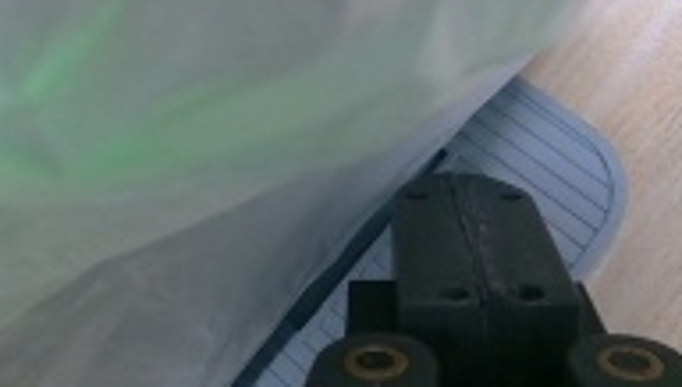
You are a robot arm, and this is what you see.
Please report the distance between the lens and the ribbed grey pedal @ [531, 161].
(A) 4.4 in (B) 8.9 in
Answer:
(A) 4.4 in
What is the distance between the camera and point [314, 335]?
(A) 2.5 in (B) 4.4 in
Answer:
(B) 4.4 in
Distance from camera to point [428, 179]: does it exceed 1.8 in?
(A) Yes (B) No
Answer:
(A) Yes
